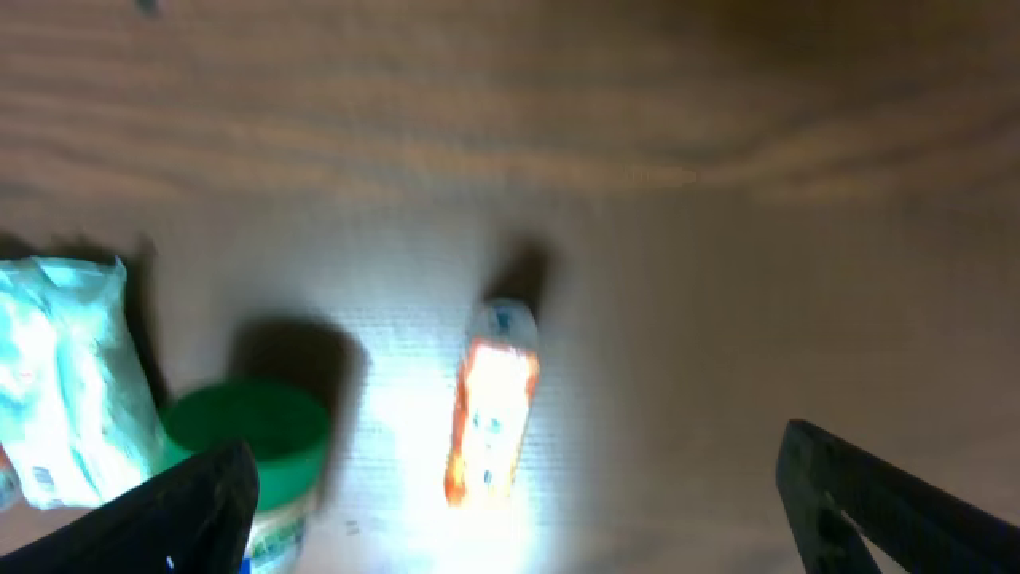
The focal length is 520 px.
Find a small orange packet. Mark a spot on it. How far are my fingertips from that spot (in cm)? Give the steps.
Where the fingertips would meet: at (504, 474), depth ≈ 9.5 cm
Small orange packet: at (496, 401), depth ≈ 19.2 cm
Ahead = object depth − fingertip depth = 19.2 − 9.5 = 9.7 cm
Right of the fingertips ≈ -0.3 cm
Down from the fingertips ≈ 0.8 cm
Straight-line distance = √(ahead² + right² + down²) = √(9.7² + (-0.3)² + 0.8²) = 9.7 cm
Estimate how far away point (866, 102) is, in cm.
21.5
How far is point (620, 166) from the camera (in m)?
0.22
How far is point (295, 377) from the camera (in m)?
0.25
